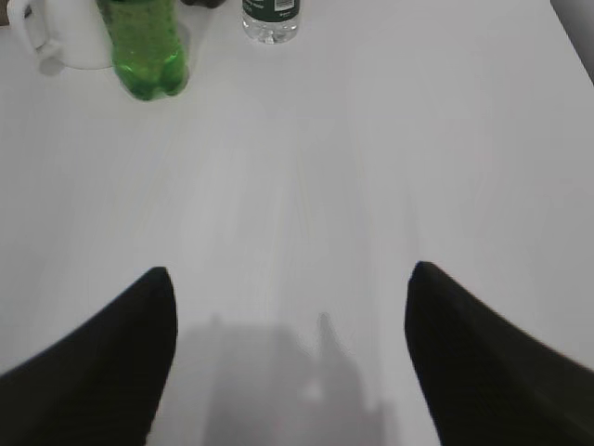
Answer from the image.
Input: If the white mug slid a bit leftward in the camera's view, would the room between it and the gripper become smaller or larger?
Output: Larger.
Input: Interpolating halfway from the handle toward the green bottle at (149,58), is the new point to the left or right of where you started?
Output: Right.
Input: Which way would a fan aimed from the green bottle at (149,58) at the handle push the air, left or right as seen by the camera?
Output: Left.
